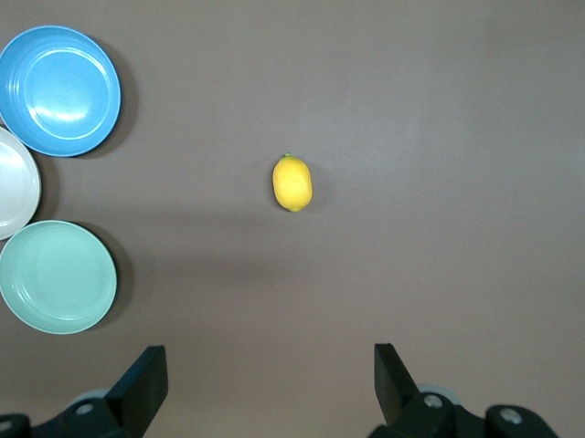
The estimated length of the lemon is 9 centimeters.
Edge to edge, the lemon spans 6 centimeters.
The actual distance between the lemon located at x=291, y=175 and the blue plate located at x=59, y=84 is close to 41 centimeters.
